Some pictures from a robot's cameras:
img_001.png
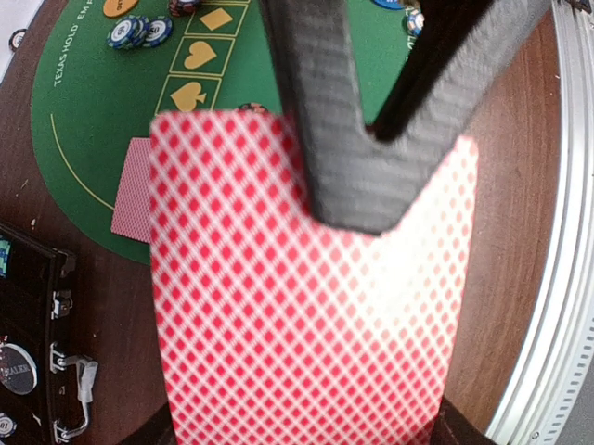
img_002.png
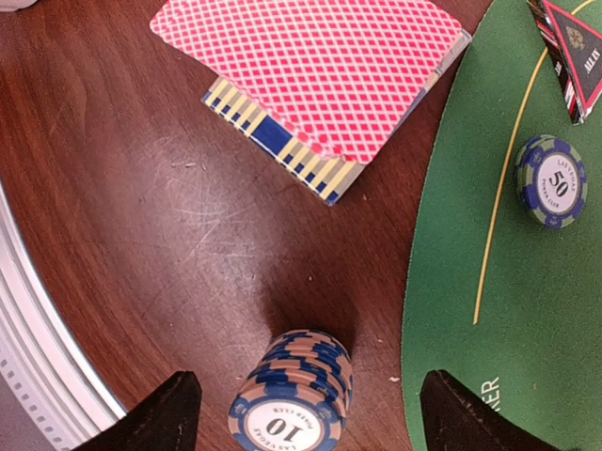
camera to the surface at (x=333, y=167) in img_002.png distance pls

4.4in

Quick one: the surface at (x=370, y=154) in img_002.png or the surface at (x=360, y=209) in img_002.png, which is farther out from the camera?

the surface at (x=360, y=209) in img_002.png

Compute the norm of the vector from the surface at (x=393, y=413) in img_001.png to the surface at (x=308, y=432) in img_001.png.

0.8in

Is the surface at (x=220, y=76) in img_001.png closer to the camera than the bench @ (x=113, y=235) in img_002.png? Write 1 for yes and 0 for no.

0

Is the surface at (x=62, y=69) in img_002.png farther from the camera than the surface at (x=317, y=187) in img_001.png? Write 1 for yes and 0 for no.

1

